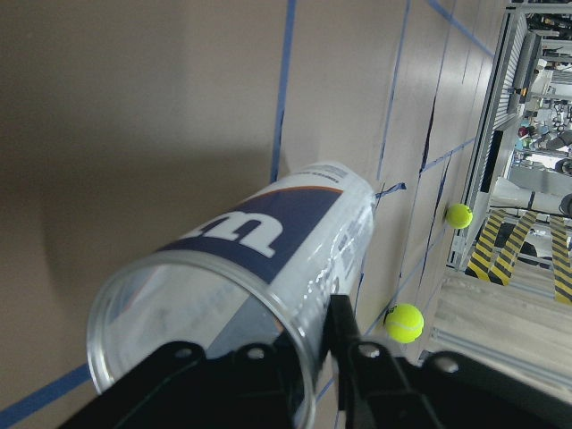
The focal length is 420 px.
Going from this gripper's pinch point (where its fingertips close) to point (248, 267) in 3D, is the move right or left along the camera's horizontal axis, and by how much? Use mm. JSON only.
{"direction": "left", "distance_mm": 25}

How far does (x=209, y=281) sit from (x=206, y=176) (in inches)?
2.29

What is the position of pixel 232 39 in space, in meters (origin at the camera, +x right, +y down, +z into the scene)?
(-0.030, -0.086, 0.208)

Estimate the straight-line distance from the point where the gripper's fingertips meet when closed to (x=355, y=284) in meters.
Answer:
0.355

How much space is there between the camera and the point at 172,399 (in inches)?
3.60

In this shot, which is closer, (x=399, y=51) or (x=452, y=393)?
(x=452, y=393)

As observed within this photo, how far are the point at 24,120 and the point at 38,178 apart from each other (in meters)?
0.020

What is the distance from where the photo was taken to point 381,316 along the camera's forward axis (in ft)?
2.268

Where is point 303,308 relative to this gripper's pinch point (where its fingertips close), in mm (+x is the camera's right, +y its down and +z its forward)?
(-8, -9, -31)

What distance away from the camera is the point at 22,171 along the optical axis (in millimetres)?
135

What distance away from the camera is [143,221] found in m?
0.186

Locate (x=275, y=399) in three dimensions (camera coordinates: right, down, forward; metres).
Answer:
(-0.003, 0.037, 0.083)

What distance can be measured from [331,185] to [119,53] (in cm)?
10.7

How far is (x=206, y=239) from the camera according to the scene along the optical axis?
0.137 m

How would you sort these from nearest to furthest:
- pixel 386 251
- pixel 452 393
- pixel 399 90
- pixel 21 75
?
1. pixel 452 393
2. pixel 21 75
3. pixel 399 90
4. pixel 386 251

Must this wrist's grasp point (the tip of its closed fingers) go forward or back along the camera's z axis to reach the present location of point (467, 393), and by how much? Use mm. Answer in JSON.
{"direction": "back", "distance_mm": 66}

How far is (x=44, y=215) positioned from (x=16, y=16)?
6.3 centimetres

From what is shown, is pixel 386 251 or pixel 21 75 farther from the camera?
pixel 386 251

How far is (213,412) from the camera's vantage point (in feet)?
0.299

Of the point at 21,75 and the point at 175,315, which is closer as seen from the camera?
the point at 21,75

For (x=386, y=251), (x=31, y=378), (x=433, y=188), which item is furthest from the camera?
(x=433, y=188)

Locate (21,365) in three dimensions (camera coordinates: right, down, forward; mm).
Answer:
(-99, 55, 151)

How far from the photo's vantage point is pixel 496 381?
9.7 centimetres

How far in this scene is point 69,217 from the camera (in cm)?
15.3

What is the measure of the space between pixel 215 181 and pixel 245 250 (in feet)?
0.322

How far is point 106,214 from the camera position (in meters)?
0.168

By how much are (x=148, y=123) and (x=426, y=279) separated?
3.312 feet
